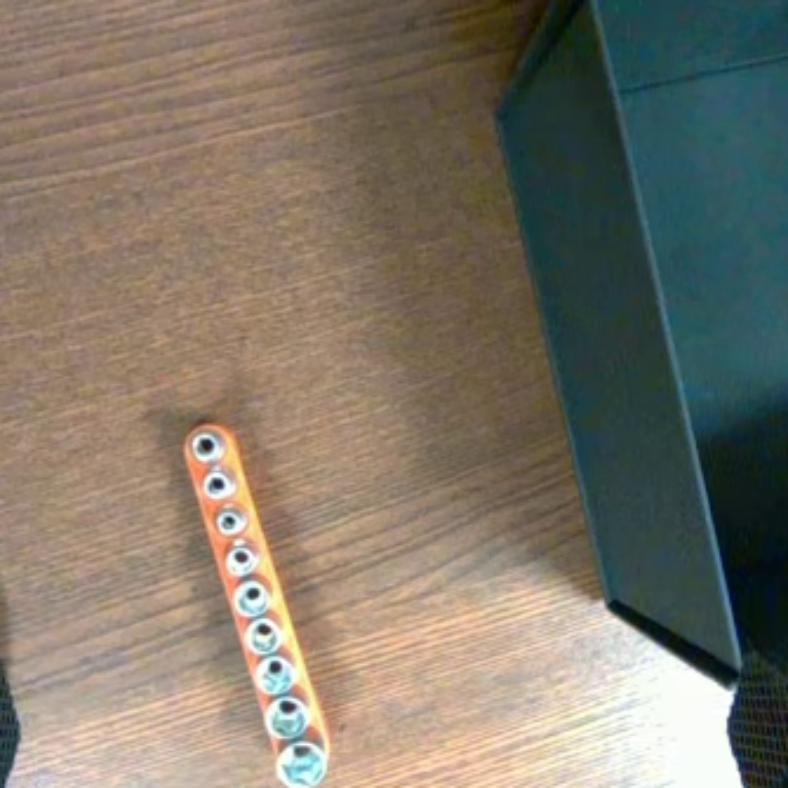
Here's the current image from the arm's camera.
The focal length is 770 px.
> What's the sideways correction so the jaws line up with the orange socket rail seen at 252,605?
a) left 40 mm
b) right 40 mm
a)
> How far should I advance the hand so its fingertips are level with the orange socket rail seen at 252,605?
a) 173 mm
b) 123 mm
b)
